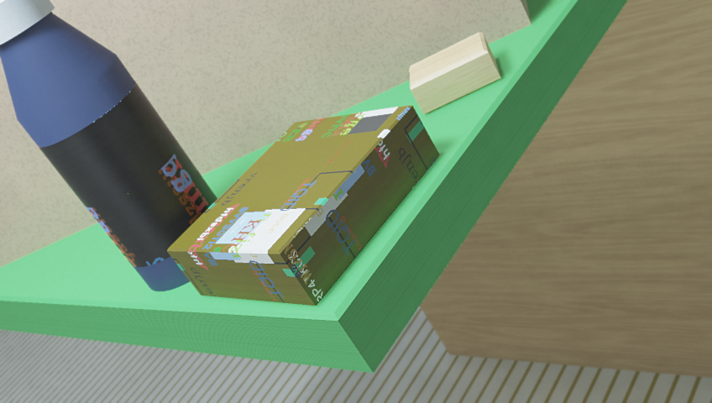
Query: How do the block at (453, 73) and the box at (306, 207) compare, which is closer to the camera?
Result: box
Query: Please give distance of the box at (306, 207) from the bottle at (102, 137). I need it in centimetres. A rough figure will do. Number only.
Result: 9
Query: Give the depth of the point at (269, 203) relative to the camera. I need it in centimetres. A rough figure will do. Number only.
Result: 34
